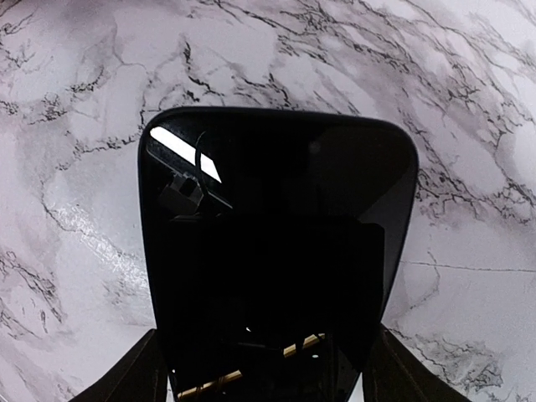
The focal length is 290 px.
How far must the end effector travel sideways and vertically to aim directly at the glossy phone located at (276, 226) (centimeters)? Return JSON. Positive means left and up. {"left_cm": -0.3, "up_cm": 5.2}
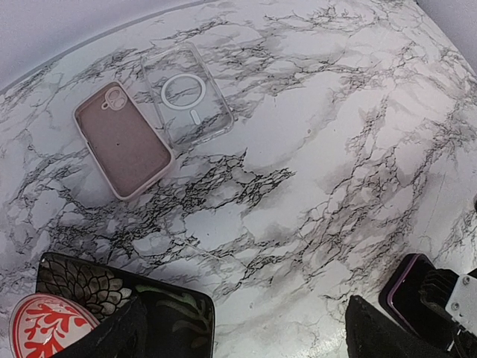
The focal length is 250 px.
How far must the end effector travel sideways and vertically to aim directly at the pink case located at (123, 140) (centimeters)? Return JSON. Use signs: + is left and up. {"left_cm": 13.8, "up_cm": 2.3}
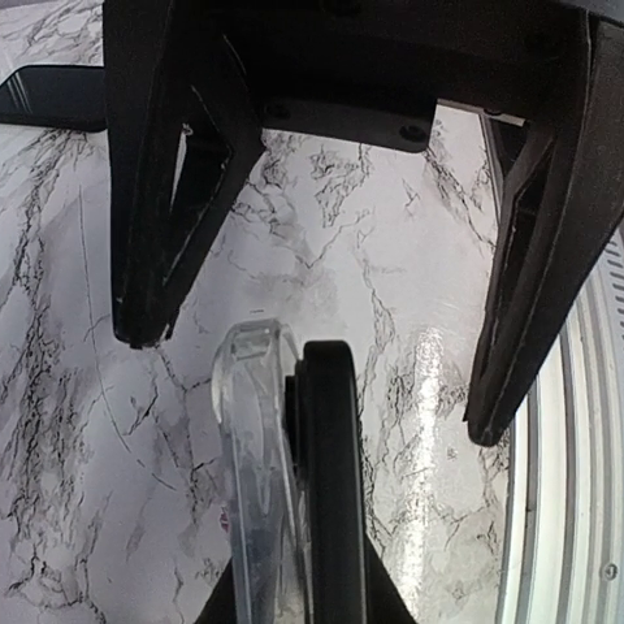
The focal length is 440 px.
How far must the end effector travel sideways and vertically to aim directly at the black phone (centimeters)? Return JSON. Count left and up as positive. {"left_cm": -0.3, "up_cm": 4.1}
